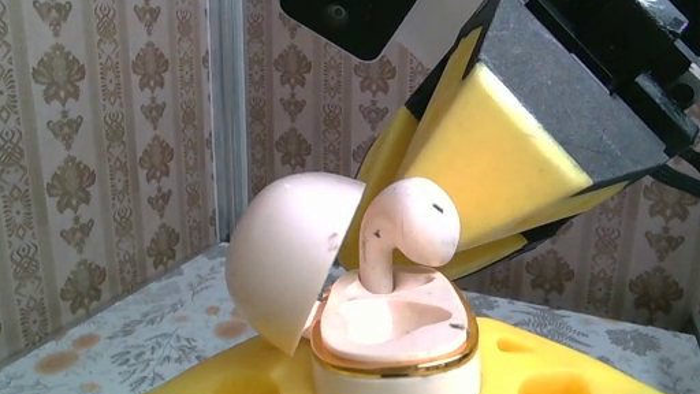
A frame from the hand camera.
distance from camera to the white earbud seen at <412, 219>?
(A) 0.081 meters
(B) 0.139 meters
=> (A) 0.081 meters
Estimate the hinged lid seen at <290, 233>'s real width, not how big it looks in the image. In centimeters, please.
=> 1.3 centimeters
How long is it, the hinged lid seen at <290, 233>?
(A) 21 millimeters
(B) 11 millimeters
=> (A) 21 millimeters
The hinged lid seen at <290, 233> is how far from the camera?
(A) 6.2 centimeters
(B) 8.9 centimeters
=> (A) 6.2 centimeters
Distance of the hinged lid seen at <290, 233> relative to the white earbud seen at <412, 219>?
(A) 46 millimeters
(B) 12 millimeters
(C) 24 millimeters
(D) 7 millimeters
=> (C) 24 millimeters
